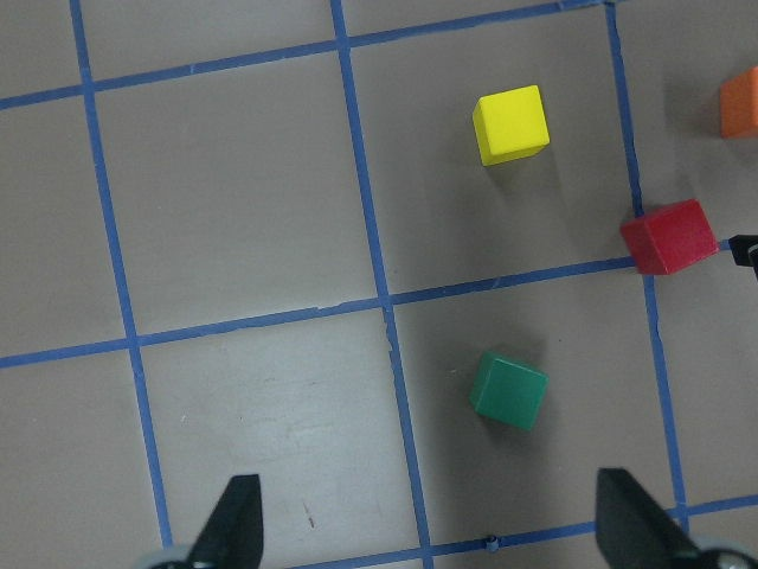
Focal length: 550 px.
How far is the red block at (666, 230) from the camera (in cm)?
44.7
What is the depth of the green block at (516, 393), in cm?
45.3
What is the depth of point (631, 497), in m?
0.126
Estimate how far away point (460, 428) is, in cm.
50.9
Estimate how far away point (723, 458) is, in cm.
50.6
